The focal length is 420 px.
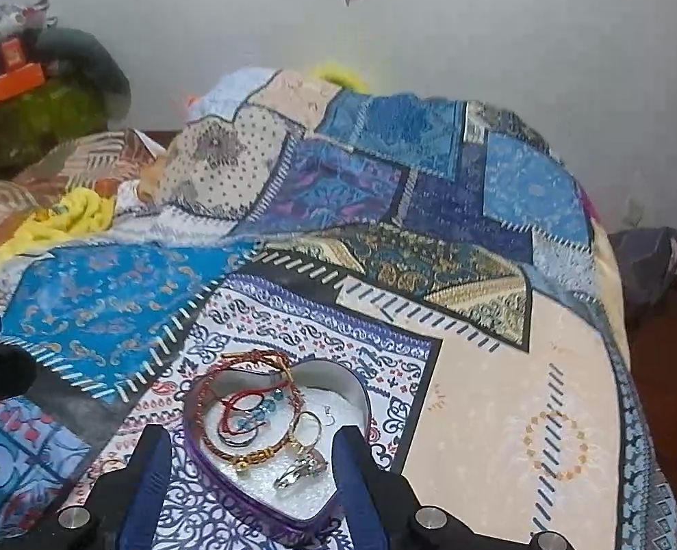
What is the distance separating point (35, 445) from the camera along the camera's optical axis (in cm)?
19.6

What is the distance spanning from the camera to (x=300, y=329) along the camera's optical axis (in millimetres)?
296

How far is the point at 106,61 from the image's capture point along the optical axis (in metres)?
1.383

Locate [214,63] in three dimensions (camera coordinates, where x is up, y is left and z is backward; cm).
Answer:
(84.3, 43.4, -146.3)

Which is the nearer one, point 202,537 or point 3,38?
point 202,537

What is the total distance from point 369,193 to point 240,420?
430mm

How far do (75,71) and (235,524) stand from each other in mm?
1792

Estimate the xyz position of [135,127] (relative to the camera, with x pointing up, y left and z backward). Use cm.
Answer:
(70.4, 88.0, -168.7)

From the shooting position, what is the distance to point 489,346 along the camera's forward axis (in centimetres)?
31.2

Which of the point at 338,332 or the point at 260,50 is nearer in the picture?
the point at 338,332

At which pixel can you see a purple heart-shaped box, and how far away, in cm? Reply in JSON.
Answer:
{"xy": [346, 391], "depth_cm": 23.1}

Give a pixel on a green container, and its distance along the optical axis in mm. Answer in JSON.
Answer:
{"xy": [42, 114], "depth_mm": 1251}

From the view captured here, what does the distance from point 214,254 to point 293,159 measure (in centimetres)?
33.5

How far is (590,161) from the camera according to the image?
1.353 metres

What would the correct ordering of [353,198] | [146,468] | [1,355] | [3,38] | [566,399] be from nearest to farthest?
[146,468], [1,355], [566,399], [353,198], [3,38]

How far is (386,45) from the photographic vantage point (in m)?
1.315

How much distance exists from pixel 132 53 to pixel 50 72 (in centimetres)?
36.4

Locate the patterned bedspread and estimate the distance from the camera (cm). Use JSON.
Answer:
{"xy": [500, 415], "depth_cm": 26.6}

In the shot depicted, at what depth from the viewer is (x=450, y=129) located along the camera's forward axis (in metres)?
0.741

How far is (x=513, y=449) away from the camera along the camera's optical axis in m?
0.246
